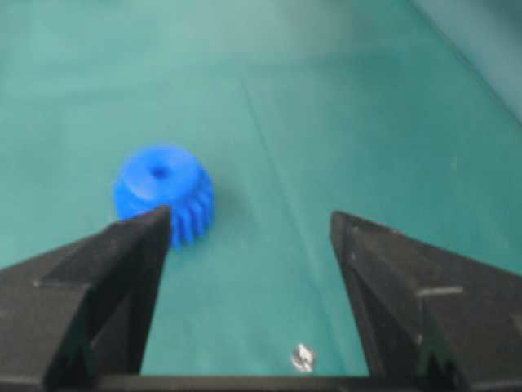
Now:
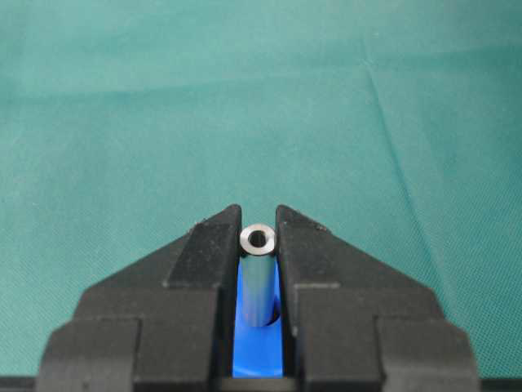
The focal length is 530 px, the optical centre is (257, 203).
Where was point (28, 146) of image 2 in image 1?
[10, 123]
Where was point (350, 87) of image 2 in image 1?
[228, 81]
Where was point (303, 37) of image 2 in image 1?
[198, 55]
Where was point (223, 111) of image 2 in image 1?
[144, 98]
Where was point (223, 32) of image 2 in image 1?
[143, 55]
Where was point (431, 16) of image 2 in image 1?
[282, 41]
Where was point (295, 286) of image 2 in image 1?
on the gripper
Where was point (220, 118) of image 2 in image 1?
[142, 101]
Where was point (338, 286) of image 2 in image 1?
on the gripper
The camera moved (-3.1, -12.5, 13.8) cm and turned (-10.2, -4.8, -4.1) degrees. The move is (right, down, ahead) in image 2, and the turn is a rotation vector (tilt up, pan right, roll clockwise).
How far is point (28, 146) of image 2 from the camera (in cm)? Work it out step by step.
Same point in image 1: (10, 123)
Lens distortion: small
Without the rotation = (10, 123) rotated by (10.2, 4.8, 4.1) degrees = (62, 11)
Disparity in y = 11 - 146 = -135 px
Pixels from centre = 11 - 203 = -192 px
Depth = (focal length * move down - pixels from centre * move ahead) / disparity = (530 * (-12.5) - (-192) * 13.8) / (-135) = (-6625 - (-2649.6)) / (-135) = -3975.4 / (-135) = 29.4 cm
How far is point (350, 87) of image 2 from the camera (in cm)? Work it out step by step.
Same point in image 1: (228, 81)
Lens distortion: small
Without the rotation = (228, 81) rotated by (10.2, 4.8, 4.1) degrees = (285, -24)
Disparity in y = -24 - 87 = -111 px
Pixels from centre = -24 - 203 = -227 px
Depth = (focal length * move down - pixels from centre * move ahead) / disparity = (530 * (-12.5) - (-227) * 13.8) / (-111) = (-6625 - (-3132.6)) / (-111) = -3492.4 / (-111) = 31.5 cm
